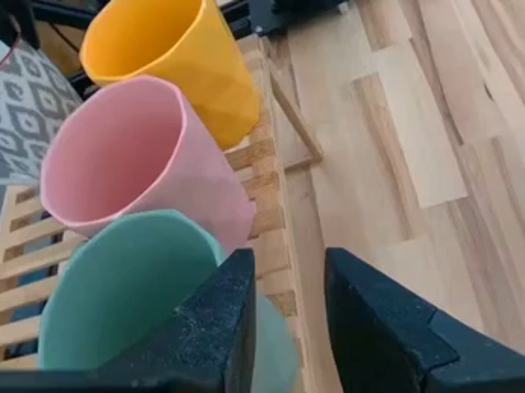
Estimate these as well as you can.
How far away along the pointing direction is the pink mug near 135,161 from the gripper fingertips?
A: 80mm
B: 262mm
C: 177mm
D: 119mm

C

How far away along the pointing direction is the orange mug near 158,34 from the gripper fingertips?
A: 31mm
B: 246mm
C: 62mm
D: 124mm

B

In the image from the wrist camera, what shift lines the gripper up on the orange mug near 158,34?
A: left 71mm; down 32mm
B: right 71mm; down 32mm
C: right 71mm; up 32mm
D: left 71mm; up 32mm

D

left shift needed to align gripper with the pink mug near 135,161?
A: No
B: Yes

B

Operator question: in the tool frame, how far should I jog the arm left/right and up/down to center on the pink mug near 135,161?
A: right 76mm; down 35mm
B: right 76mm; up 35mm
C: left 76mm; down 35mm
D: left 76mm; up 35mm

C

